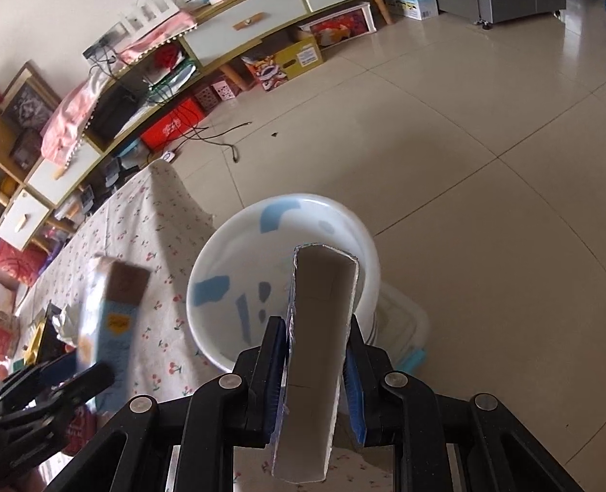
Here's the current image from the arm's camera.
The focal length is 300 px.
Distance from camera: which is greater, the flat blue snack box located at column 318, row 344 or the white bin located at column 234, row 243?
white bin
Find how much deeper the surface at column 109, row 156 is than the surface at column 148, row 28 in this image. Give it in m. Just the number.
0.238
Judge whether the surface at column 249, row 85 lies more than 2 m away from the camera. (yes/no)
no
